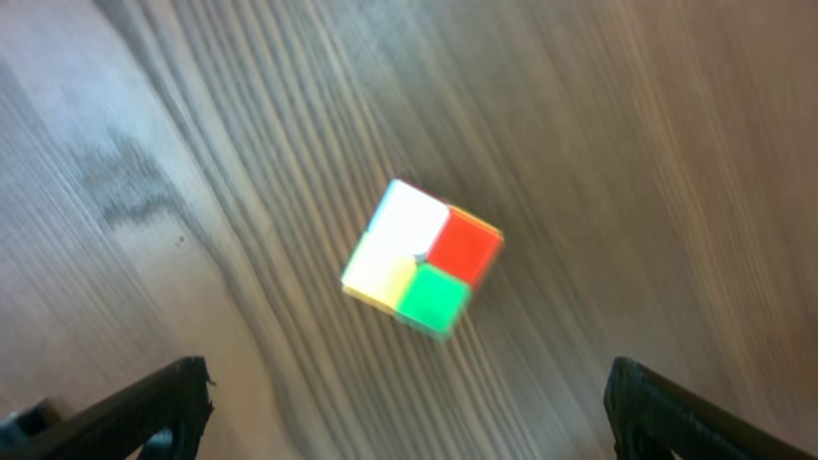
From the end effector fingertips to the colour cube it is 78 mm.
